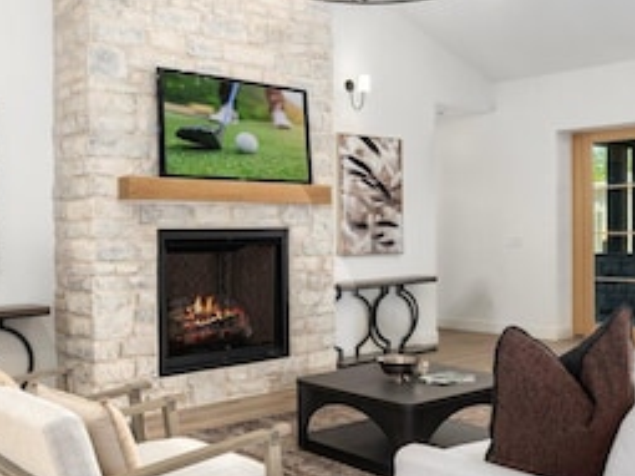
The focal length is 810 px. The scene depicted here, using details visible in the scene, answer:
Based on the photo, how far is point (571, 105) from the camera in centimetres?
789

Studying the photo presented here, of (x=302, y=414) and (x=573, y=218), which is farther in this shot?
(x=573, y=218)

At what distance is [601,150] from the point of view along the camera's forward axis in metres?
8.09

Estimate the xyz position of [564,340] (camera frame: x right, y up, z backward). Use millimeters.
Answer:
(2457, -1003, -8088)

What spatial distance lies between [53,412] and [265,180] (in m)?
3.71

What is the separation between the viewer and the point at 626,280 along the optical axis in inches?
316

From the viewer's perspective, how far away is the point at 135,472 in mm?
2339

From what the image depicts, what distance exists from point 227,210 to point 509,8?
3154mm

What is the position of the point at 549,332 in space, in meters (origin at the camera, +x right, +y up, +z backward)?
(2.33, -0.94, -8.17)

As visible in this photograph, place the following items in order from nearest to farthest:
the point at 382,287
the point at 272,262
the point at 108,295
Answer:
the point at 108,295 → the point at 272,262 → the point at 382,287

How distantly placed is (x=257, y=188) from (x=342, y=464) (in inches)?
89.4

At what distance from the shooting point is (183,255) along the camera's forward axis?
566 cm

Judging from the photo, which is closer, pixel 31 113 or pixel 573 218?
pixel 31 113

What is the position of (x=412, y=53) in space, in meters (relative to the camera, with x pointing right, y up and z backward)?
(0.90, 1.75, -7.58)

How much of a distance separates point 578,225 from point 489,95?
1.64m

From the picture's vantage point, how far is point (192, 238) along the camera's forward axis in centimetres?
558

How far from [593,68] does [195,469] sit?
6.34 metres

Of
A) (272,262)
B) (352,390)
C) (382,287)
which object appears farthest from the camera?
(382,287)

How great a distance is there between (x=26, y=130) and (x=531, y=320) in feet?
17.4

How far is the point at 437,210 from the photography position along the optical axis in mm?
8430

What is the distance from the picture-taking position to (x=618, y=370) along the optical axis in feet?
6.87

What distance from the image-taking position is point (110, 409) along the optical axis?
8.13ft

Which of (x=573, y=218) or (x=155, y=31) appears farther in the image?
(x=573, y=218)
